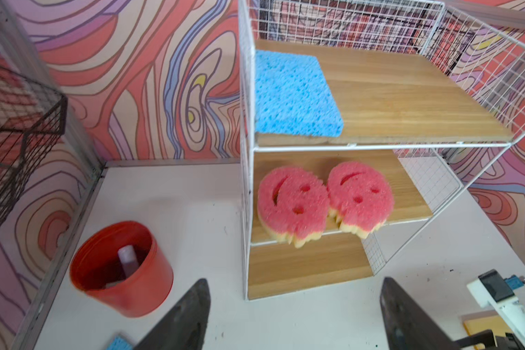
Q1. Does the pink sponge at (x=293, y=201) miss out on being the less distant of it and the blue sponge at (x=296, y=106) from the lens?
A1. yes

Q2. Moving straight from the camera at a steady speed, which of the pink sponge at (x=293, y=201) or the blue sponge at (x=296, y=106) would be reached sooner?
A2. the blue sponge

